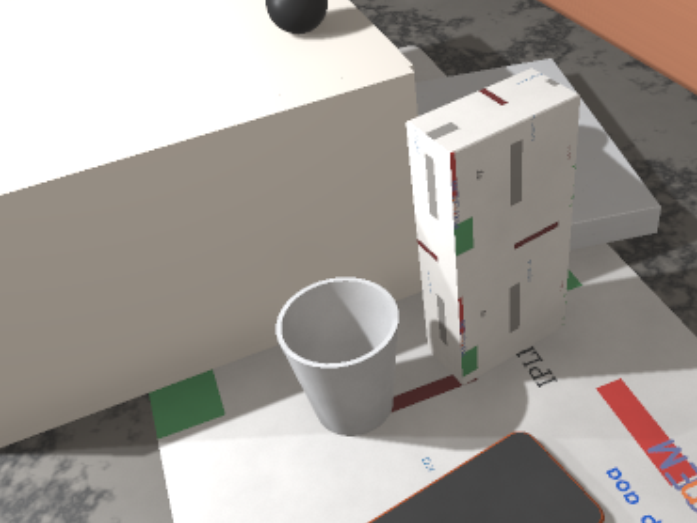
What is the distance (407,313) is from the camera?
56.0 cm

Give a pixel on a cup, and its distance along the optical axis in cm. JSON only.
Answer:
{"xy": [341, 335], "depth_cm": 50.3}

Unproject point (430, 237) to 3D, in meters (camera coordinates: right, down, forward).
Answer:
(0.047, -0.014, 0.449)

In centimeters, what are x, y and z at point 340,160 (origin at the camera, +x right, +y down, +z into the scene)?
(-0.5, -6.1, 47.8)

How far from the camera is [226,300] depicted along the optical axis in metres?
0.514

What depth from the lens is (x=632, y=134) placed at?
2.254 feet

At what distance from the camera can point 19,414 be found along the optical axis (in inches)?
20.10

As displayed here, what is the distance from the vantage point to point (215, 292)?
0.506 m

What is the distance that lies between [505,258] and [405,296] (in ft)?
0.426

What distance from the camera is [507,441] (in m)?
0.461

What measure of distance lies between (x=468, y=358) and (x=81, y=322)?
236 mm

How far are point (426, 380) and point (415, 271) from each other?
8.5 centimetres

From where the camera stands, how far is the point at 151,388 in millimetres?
537

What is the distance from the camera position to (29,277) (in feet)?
1.484
